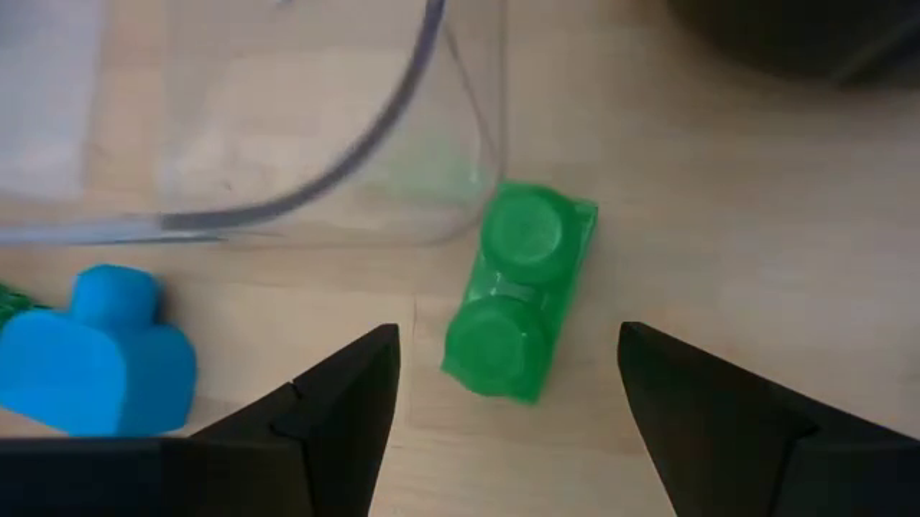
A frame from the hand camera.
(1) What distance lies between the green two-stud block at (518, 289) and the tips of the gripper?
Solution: Close to 23 mm.
